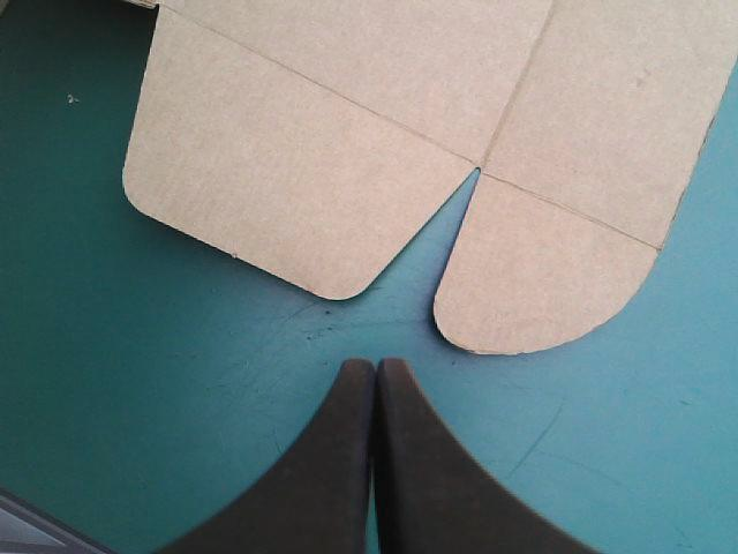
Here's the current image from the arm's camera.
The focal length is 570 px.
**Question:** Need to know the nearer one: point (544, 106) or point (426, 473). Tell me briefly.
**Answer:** Point (426, 473).

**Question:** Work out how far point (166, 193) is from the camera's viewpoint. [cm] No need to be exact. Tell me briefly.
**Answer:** Roughly 28 centimeters from the viewpoint.

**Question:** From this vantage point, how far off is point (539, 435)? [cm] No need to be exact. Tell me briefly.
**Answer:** Maybe 27 centimeters.

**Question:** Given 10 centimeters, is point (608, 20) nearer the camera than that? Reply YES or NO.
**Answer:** NO.

